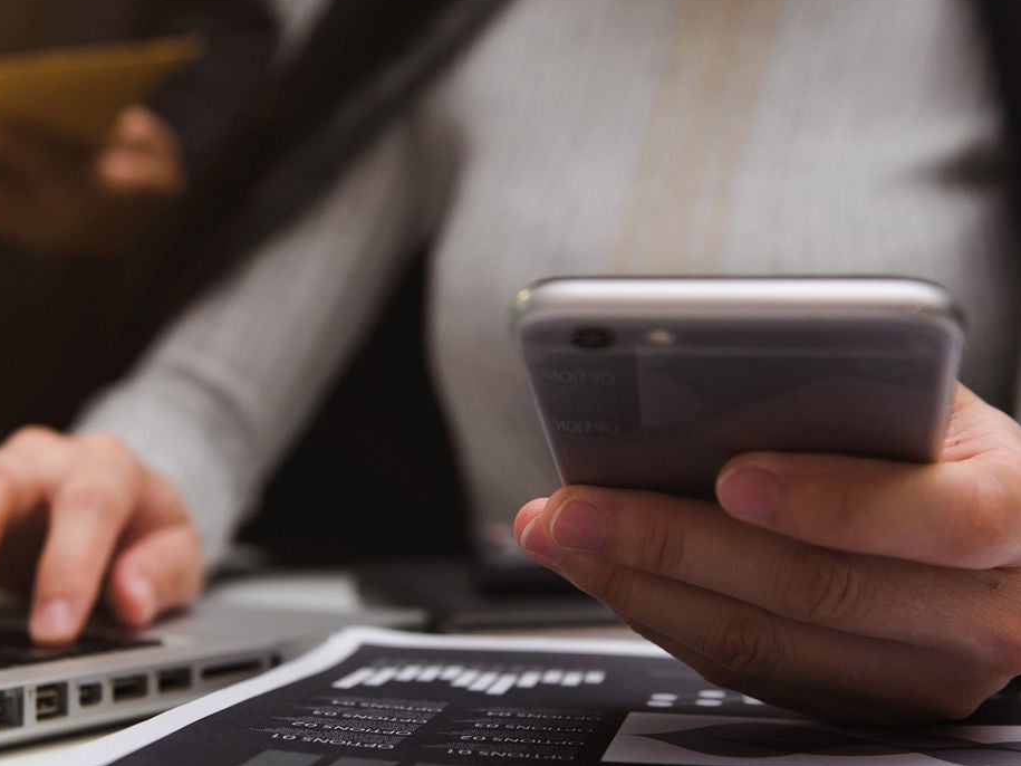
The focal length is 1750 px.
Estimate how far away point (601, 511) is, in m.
0.323
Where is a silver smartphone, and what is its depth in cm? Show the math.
Position in the image: (735, 370)
Edge pixels: (530, 379), (960, 361)
Span in pixels = √((960 − 530)² + (379 − 361)²) = 430 px
Physical span ≈ 6.9 cm
Distance = focal length × physical span ÷ span in pixels = 1750 × 6.9 ÷ 430 = 28.1 cm
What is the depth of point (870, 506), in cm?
30.1
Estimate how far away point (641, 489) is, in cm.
32.5
